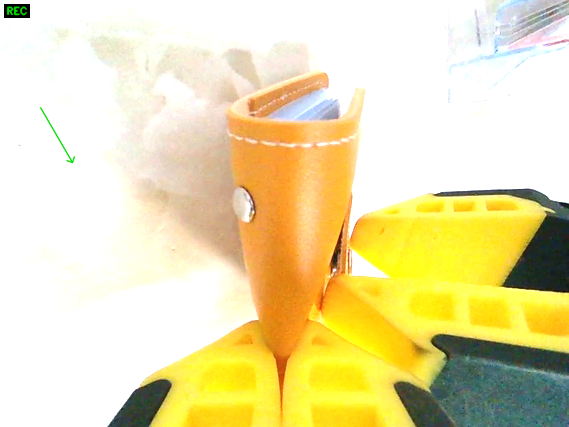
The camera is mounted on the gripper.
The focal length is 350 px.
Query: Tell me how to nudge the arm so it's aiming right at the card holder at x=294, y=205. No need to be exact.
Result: Right by 0 centimetres / up by 5 centimetres
